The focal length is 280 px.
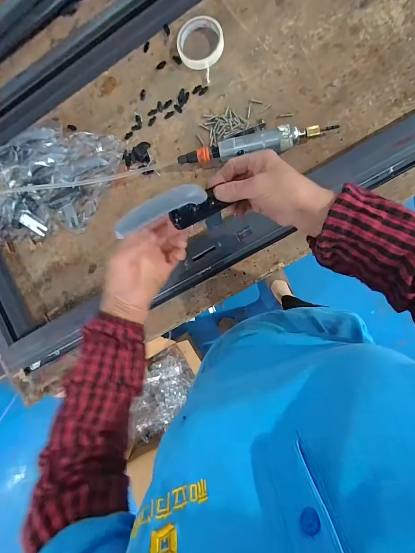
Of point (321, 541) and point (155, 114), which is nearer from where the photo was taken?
point (321, 541)

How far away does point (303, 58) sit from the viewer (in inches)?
20.67

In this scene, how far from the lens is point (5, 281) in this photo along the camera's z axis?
0.648m

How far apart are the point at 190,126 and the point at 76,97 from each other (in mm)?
274

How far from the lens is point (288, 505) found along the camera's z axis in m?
0.177

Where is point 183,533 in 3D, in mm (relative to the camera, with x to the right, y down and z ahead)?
(-16, 171, 185)

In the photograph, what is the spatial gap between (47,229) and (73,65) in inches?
13.76

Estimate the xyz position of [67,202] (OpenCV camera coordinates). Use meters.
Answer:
(-0.303, -0.160, 0.602)

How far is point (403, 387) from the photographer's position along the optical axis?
199mm

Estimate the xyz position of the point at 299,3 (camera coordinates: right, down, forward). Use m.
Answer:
(0.172, -0.511, 0.521)

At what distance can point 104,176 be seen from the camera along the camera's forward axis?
1.953ft

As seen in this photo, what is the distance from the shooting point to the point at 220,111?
0.550 m

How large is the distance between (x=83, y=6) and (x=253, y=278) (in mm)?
682

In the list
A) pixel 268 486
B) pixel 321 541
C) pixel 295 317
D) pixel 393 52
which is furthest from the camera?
pixel 393 52

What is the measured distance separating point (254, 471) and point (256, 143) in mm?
489

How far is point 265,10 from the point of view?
1.744 feet

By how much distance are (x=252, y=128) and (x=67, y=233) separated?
1.467 feet

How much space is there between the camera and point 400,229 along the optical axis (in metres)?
0.284

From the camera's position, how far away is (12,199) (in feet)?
1.911

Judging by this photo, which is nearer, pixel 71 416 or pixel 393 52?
pixel 71 416

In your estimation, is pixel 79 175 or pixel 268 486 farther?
pixel 79 175

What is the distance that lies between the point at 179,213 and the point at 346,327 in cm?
29.1

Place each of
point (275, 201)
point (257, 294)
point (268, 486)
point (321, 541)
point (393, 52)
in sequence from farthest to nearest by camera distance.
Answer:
point (257, 294), point (393, 52), point (275, 201), point (268, 486), point (321, 541)
